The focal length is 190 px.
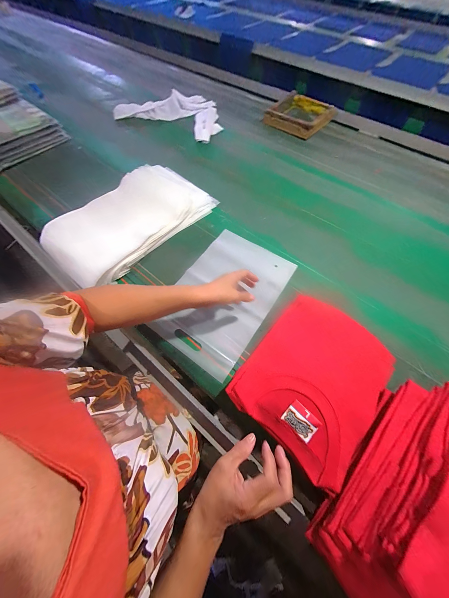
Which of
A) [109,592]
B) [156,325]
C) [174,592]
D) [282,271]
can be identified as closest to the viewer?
[109,592]

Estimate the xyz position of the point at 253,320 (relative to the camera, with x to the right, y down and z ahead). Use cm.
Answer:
(7.1, 5.3, 46.9)

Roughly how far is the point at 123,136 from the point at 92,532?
4.090 ft

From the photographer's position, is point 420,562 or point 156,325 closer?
point 420,562

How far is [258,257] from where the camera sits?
0.560 metres

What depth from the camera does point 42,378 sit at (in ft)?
0.691

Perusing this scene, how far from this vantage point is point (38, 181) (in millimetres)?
860

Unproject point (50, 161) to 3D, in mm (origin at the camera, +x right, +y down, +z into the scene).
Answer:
(-755, -596, 825)

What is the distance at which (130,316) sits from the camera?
1.109ft

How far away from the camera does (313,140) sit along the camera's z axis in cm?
84.3

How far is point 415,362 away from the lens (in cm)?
42.7

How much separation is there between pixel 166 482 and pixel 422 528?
0.289m

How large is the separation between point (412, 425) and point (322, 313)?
0.224 metres

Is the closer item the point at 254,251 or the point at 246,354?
the point at 246,354

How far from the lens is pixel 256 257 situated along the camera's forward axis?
1.833 ft

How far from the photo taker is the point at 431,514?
0.654ft

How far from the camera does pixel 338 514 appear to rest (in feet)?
0.856

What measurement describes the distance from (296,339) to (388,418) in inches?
7.56

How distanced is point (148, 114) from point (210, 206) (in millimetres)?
738

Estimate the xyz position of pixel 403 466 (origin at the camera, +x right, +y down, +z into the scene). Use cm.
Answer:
(24.6, 23.0, 26.1)

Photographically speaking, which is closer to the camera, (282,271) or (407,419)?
(407,419)

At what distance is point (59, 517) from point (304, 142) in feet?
3.976

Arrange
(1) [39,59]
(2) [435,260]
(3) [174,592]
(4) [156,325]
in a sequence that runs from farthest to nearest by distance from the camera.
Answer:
(1) [39,59] > (2) [435,260] > (4) [156,325] > (3) [174,592]
